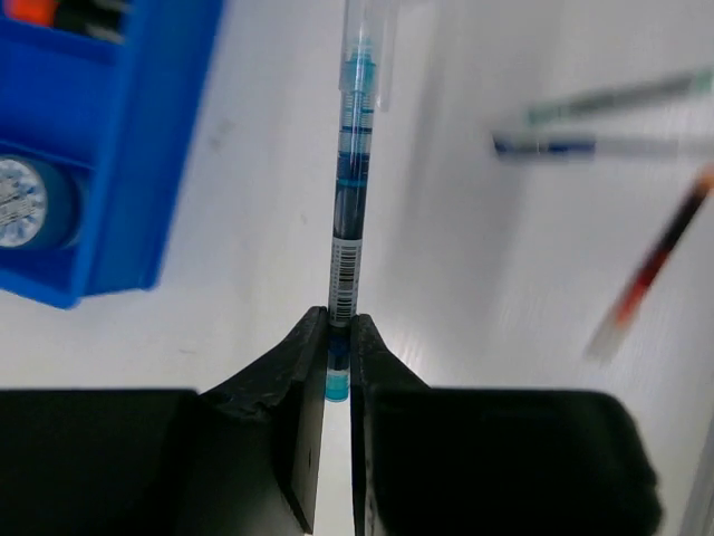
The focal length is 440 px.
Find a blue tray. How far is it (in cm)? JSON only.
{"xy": [117, 133], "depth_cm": 27.8}
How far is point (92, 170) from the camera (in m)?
0.328
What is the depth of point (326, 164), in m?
0.316
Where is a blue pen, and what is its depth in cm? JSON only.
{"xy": [368, 89], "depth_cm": 12.1}
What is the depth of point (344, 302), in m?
0.135
